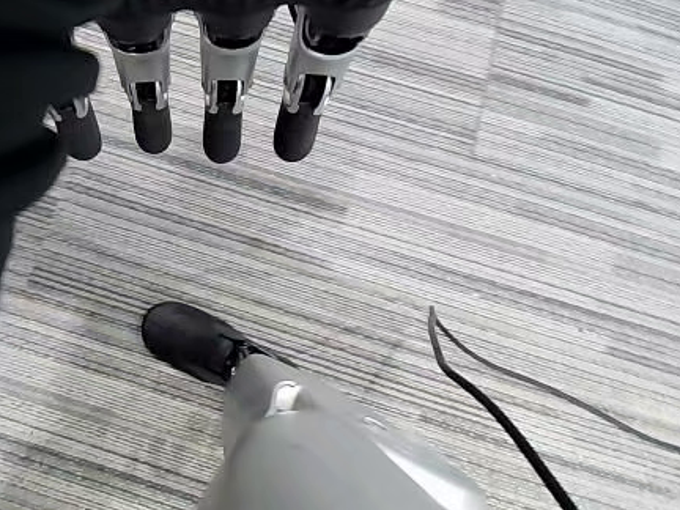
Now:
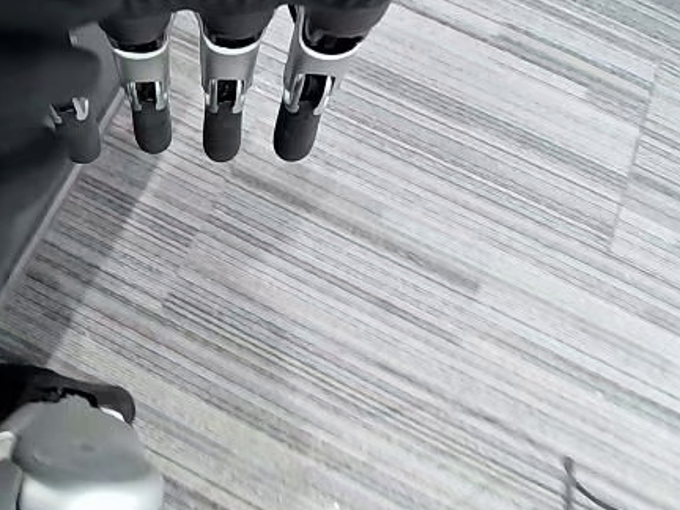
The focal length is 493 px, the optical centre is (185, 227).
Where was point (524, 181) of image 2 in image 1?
[382, 99]
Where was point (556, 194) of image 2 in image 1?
[414, 107]
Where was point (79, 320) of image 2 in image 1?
out of view
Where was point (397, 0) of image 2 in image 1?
out of view
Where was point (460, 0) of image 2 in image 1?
out of view
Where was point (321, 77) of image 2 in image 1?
on the gripper
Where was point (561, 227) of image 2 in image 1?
[422, 139]
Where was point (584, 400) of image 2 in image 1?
[462, 304]
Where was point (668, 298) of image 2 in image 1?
[538, 191]
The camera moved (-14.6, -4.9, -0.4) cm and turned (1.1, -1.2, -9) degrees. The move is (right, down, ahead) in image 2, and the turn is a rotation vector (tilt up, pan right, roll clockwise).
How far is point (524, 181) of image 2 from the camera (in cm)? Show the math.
Match in image 1: (382, 99)
Lens distortion: small
With the camera's turn undone = (382, 99) rotated by (-1.1, 1.2, 9) degrees = (410, 141)
Disparity in x = 410 - 524 = -114 px
Pixels from centre = 410 - 185 = 225 px
Depth = (focal length * move right - pixels from centre * move ahead) / disparity = (493 * (-14.6) - 225 * (-0.4)) / (-114) = (-7197.8 - (-90)) / (-114) = -7107.8 / (-114) = 62.3 cm
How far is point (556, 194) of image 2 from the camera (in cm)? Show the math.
Match in image 1: (414, 107)
Lens distortion: small
With the camera's turn undone = (414, 107) rotated by (-1.1, 1.2, 9) degrees = (441, 154)
Disparity in x = 441 - 556 = -115 px
Pixels from centre = 441 - 185 = 256 px
Depth = (focal length * move right - pixels from centre * move ahead) / disparity = (493 * (-14.6) - 256 * (-0.4)) / (-115) = (-7197.8 - (-102.4)) / (-115) = -7095.4 / (-115) = 61.7 cm
